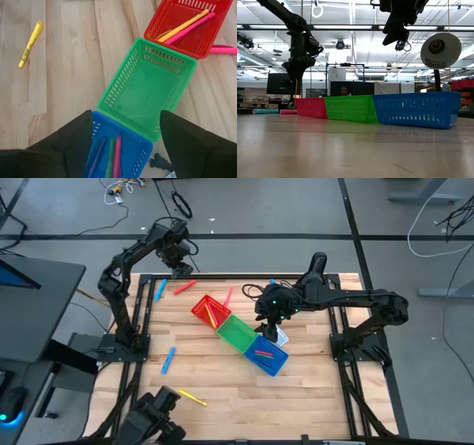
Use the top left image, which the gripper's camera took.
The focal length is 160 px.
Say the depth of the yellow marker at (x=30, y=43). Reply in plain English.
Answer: It's roughly 402 millimeters from the lens.
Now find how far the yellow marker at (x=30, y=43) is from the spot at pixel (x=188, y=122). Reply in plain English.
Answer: Around 433 millimeters.
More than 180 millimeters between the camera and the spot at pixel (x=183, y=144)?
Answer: nope
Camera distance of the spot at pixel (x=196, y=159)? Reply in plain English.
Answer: 68 millimeters, roughly.
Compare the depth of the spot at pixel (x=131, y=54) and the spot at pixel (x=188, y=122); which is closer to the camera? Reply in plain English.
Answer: The spot at pixel (x=188, y=122) sits closer.
